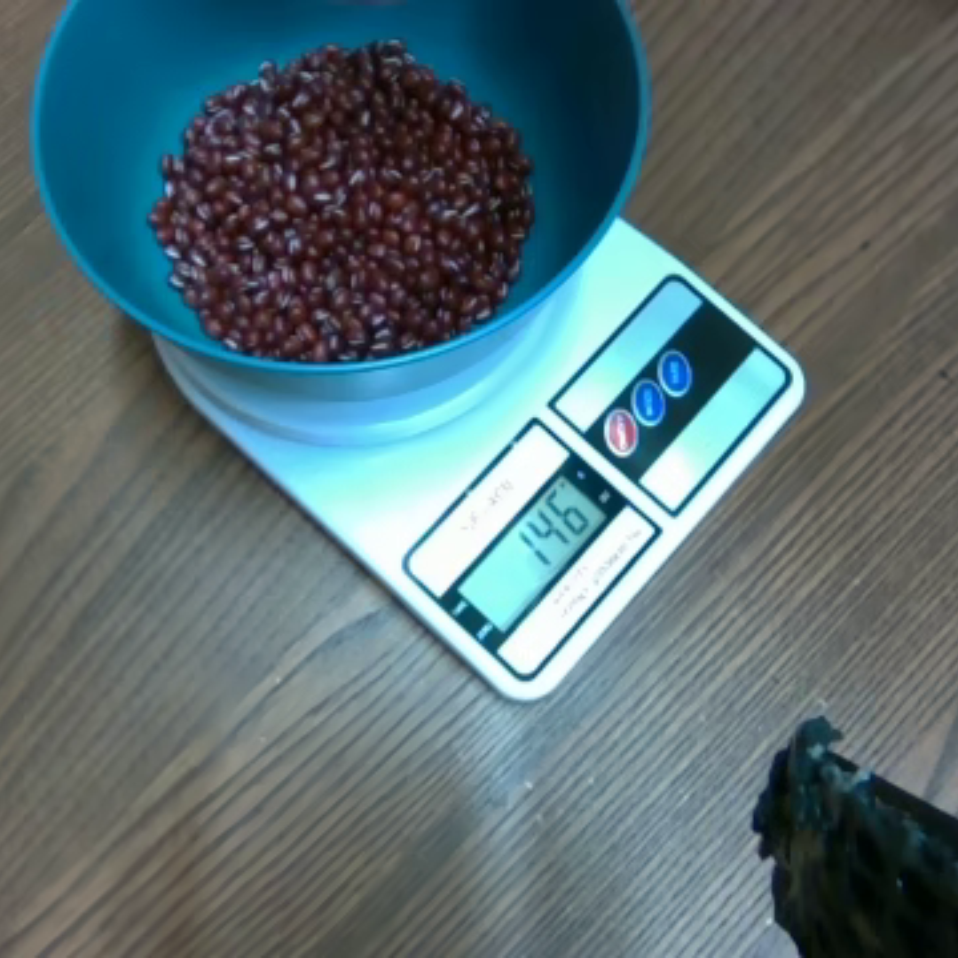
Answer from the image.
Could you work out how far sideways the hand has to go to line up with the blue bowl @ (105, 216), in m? 0.079 metres to the left
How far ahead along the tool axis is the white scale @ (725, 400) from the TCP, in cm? 20.2 centimetres
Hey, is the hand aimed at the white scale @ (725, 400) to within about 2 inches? no
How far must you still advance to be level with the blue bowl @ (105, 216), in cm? 19.7 centimetres
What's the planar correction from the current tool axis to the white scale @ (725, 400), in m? 0.120 metres to the right; 0.031 metres down
